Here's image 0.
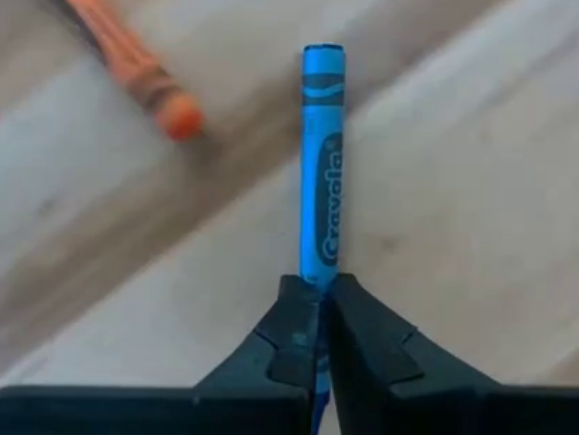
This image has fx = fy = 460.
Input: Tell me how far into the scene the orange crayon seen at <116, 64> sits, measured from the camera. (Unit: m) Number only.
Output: 0.090
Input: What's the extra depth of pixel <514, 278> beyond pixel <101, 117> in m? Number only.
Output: 0.021
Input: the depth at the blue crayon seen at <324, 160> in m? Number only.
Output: 0.095
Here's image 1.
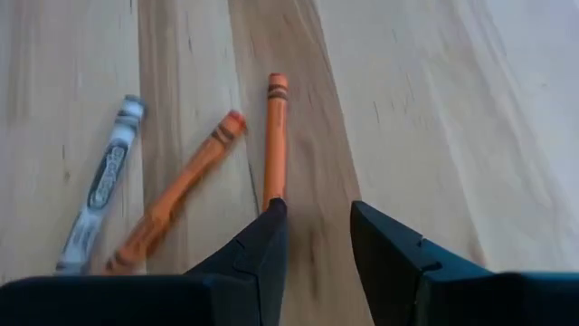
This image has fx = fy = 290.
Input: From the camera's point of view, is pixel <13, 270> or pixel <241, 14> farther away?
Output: pixel <241, 14>
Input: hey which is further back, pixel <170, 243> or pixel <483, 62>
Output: pixel <483, 62>
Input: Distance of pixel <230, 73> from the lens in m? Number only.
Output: 0.135
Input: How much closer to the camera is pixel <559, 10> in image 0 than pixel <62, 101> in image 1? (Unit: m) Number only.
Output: 0.026
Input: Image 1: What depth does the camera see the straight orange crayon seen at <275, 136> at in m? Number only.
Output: 0.124
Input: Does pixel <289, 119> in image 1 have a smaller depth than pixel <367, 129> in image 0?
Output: no
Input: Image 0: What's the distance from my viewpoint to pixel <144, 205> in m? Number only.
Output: 0.100
